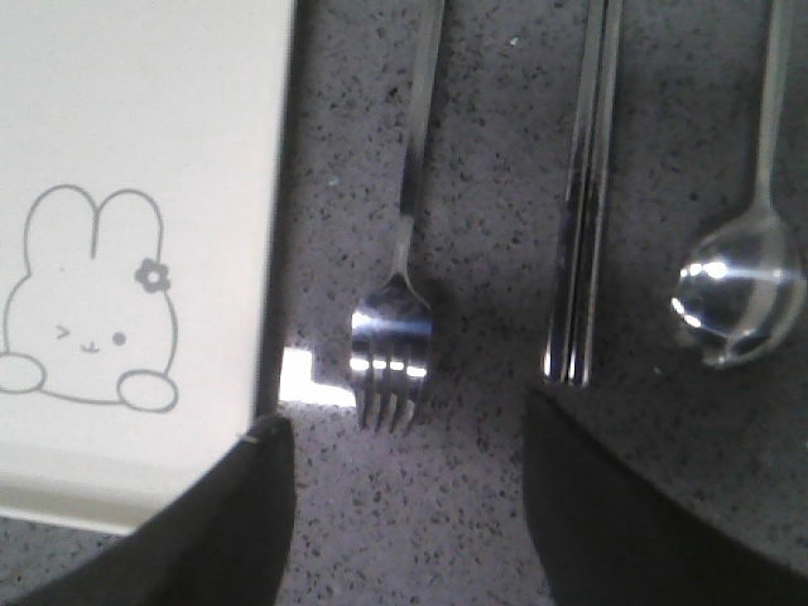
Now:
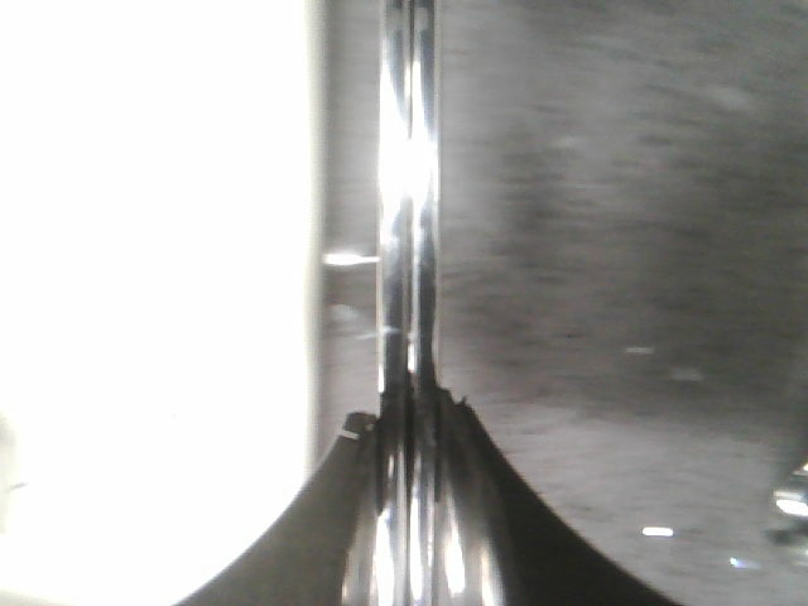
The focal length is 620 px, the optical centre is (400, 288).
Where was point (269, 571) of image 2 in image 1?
on the gripper
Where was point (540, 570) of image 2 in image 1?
on the gripper
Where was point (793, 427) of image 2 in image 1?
[671, 231]
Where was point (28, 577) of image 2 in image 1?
out of view
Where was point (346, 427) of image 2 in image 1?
on the gripper
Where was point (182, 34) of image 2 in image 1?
out of view
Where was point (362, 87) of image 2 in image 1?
out of view
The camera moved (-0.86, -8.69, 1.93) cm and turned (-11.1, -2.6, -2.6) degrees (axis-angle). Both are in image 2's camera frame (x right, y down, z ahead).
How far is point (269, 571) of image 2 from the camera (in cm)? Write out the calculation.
Match in image 1: it moves with the camera, so can't triangulate
Depth by eye ≈ 6.7 cm
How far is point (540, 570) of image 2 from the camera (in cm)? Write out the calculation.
Match in image 1: it moves with the camera, so can't triangulate
Depth by eye ≈ 6.6 cm
